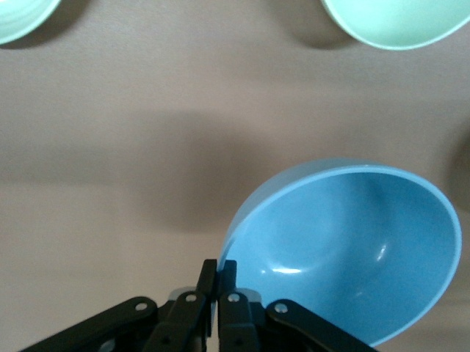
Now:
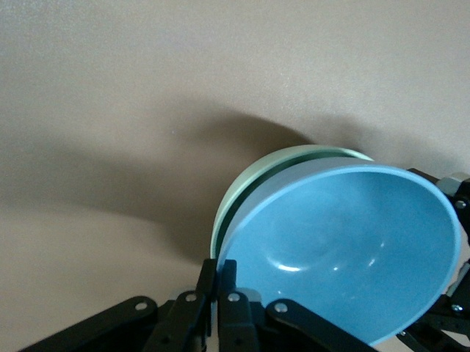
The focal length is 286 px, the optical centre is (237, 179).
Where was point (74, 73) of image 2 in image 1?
[403, 103]
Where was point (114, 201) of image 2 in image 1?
hidden
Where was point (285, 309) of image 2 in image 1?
on the gripper
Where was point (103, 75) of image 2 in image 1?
[420, 99]
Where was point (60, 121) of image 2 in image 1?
[391, 134]
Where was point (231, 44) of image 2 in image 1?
out of view
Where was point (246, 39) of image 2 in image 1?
out of view
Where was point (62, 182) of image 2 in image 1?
hidden
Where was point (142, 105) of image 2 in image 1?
[443, 111]
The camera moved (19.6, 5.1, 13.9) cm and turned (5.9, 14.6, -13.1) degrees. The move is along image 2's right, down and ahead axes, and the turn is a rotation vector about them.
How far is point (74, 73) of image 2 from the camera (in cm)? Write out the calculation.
Match in image 1: (403, 103)
Lens distortion: small
Corrected for the turn = (403, 103) rotated by (-5.9, -14.6, 13.1) degrees = (323, 167)
Parallax in x = 323 - 74 = 249 px
Pixels from centre = 323 - 237 = 86 px
Depth = (focal length * move right - pixels from centre * move ahead) / parallax = (286 * 19.6 - 86 * 13.9) / 249 = (5605.6 - 1195.4) / 249 = 4410.2 / 249 = 17.7 cm
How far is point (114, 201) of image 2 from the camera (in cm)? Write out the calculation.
Match in image 1: hidden, so can't triangulate
Depth by eye ≈ 20.8 cm
